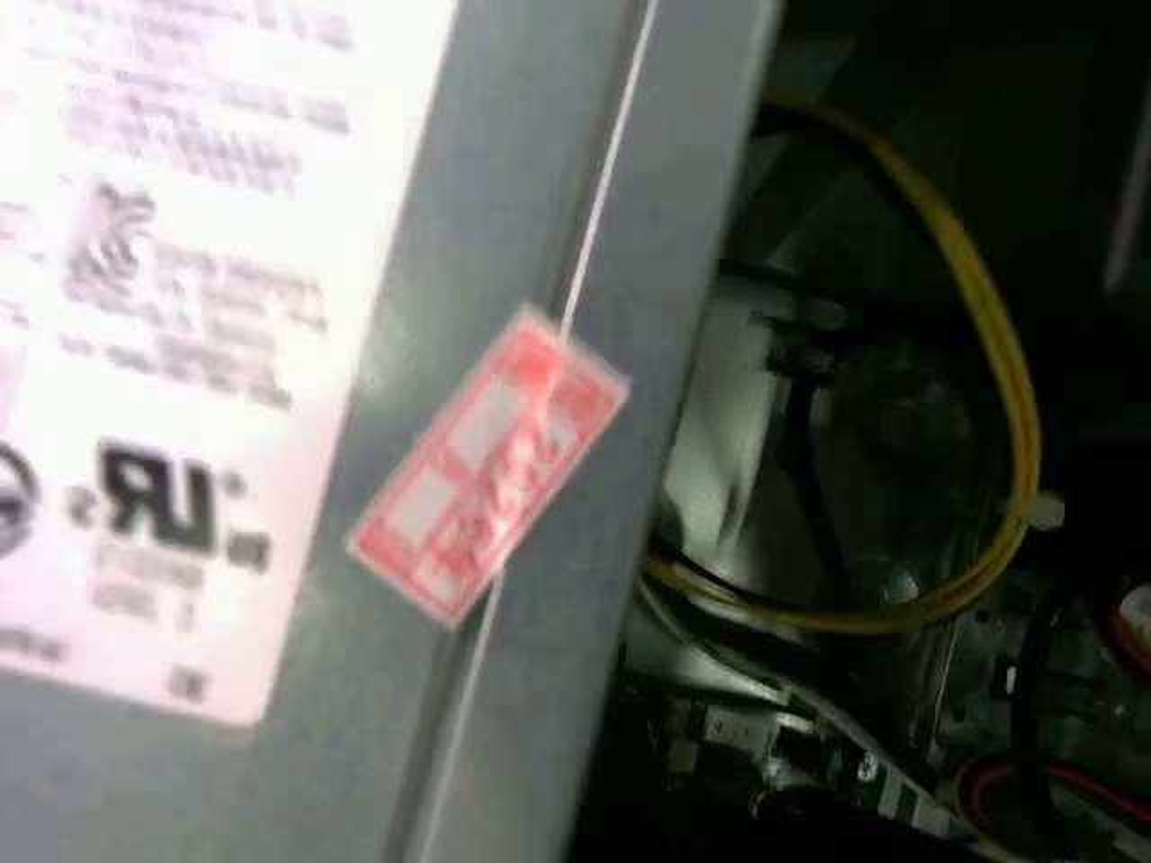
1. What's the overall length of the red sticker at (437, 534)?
1.5 centimeters
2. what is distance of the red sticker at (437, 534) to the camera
3.6 centimeters
